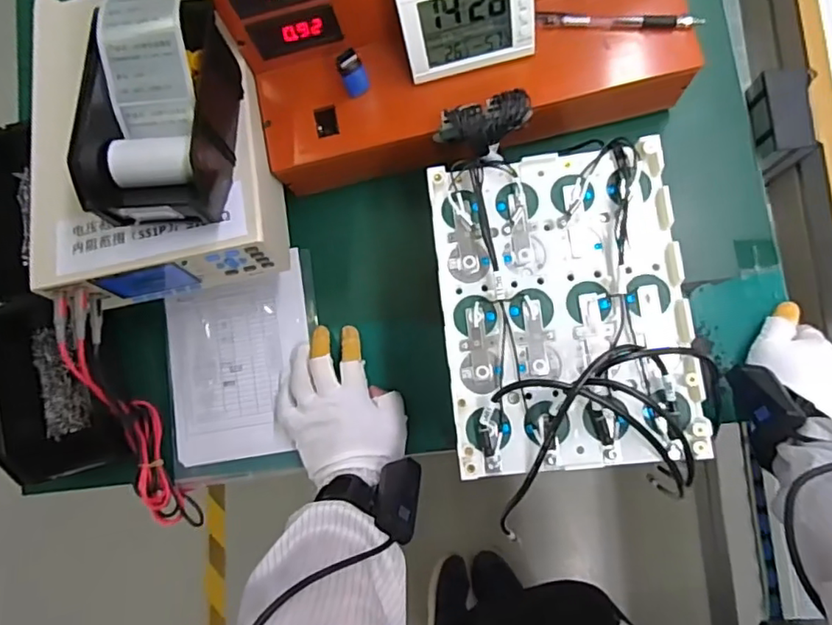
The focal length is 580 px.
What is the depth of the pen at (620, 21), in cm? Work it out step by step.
Opposite edges: (536, 19), (704, 23)
Physical size across the view ≈ 15.0 cm
Apparent size = √((704 - 536)² + (23 - 19)²) = 168 px
Distance = focal length × physical size / apparent size = 580 × 15.0 / 168 = 51.8 cm
